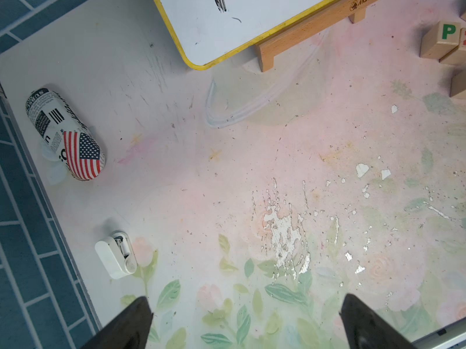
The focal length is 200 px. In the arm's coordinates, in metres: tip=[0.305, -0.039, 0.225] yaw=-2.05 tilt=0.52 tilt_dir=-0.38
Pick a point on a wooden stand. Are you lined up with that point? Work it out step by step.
Wooden stand: pixel (275, 44)
Going straight down, the gripper lands at: (253, 228)
Gap right in the image: about 0.033 m
Gap up in the image: about 0.234 m
Image right, in the arm's axes = (cos(yaw), sin(yaw)) = (cos(-2.05), sin(-2.05)) = (-0.461, -0.887)
Image up, in the arm's axes = (-sin(yaw), cos(yaw)) = (0.887, -0.461)
Move = gap right * image right + gap up * image up = 0.033 * (-0.461, -0.887) + 0.234 * (0.887, -0.461) = (0.192, -0.137) m
New position = tip + move = (0.305, -0.039) + (0.192, -0.137) = (0.497, -0.176) m
Length of the move = sqrt(0.192^2 + (-0.137)^2) = 0.236 m
Lined up (within 0.02 m)? 0.236 >= 0.02, so no
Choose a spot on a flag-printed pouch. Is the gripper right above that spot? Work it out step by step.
Flag-printed pouch: pixel (66, 135)
Going straight down, the gripper lands at: (253, 228)
Gap right in the image: about -0.282 m
Gap up in the image: about 0.137 m
Image right, in the arm's axes = (cos(yaw), sin(yaw)) = (cos(-2.05), sin(-2.05)) = (-0.461, -0.887)
Image up, in the arm's axes = (-sin(yaw), cos(yaw)) = (0.887, -0.461)
Move = gap right * image right + gap up * image up = -0.282 * (-0.461, -0.887) + 0.137 * (0.887, -0.461) = (0.252, 0.187) m
New position = tip + move = (0.305, -0.039) + (0.252, 0.187) = (0.557, 0.148) m
Length of the move = sqrt(0.252^2 + 0.187^2) = 0.314 m
Lined up (within 0.02 m)? 0.314 >= 0.02, so no
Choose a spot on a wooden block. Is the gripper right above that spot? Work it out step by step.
Wooden block: pixel (441, 40)
Going straight down, the gripper lands at: (253, 228)
Gap right in the image: about 0.257 m
Gap up in the image: about 0.244 m
Image right, in the arm's axes = (cos(yaw), sin(yaw)) = (cos(-2.05), sin(-2.05)) = (-0.461, -0.887)
Image up, in the arm's axes = (-sin(yaw), cos(yaw)) = (0.887, -0.461)
Move = gap right * image right + gap up * image up = 0.257 * (-0.461, -0.887) + 0.244 * (0.887, -0.461) = (0.098, -0.340) m
New position = tip + move = (0.305, -0.039) + (0.098, -0.340) = (0.403, -0.379) m
Length of the move = sqrt(0.098^2 + (-0.340)^2) = 0.354 m
Lined up (within 0.02 m)? 0.354 >= 0.02, so no
